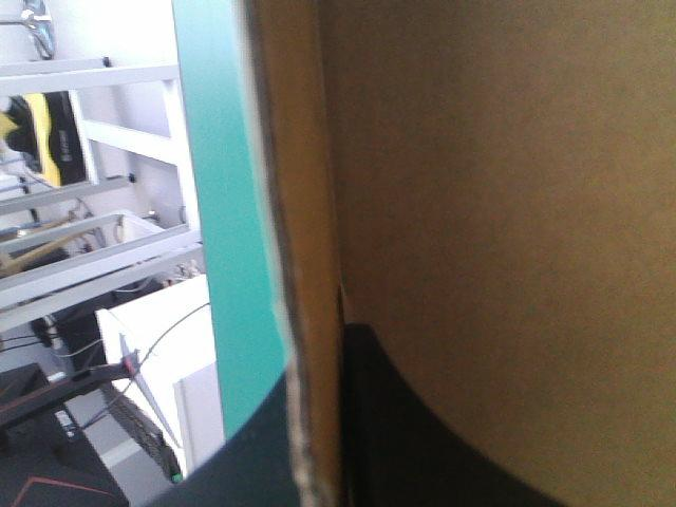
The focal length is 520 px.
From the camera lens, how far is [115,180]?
8.718 ft

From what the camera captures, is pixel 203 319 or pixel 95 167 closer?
pixel 203 319

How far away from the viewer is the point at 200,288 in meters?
1.68

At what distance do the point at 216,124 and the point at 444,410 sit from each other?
0.30 meters

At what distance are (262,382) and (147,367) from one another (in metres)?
1.05

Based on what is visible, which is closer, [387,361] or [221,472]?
[221,472]

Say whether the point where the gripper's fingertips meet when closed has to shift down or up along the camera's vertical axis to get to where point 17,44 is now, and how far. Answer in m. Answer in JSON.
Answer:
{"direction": "up", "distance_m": 1.025}

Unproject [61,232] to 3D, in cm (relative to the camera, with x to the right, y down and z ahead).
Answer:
(-125.2, 2.5, 242.6)

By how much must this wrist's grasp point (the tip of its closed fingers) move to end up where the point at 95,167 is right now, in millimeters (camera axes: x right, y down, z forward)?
(-1211, -338, 2554)

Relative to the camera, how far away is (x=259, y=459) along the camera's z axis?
0.07m

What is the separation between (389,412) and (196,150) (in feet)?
1.29

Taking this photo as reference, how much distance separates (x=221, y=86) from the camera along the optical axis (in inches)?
15.17

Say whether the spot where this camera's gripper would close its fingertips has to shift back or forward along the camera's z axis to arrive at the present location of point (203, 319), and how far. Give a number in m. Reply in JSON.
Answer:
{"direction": "forward", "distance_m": 1.400}

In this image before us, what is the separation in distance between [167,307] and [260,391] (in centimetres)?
118.2

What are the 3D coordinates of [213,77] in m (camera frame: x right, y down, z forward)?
(-0.089, -0.112, 0.390)

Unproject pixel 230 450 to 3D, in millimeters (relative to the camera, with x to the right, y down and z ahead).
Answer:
(-14, 30, 71)

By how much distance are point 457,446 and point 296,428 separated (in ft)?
0.07

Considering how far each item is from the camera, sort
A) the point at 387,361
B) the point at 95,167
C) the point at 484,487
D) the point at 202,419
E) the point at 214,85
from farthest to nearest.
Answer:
the point at 95,167, the point at 202,419, the point at 214,85, the point at 387,361, the point at 484,487

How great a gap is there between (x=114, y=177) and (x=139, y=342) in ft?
4.86

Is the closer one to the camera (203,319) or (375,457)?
(375,457)

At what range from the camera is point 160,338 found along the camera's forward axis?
143.2cm

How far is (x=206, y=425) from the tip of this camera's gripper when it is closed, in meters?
1.41

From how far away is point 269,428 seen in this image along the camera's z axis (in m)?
0.08

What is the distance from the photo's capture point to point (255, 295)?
0.44 metres

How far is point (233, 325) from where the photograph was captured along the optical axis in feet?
1.60

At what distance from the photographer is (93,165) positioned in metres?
2.66

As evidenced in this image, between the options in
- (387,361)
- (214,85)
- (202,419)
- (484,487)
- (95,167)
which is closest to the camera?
(484,487)
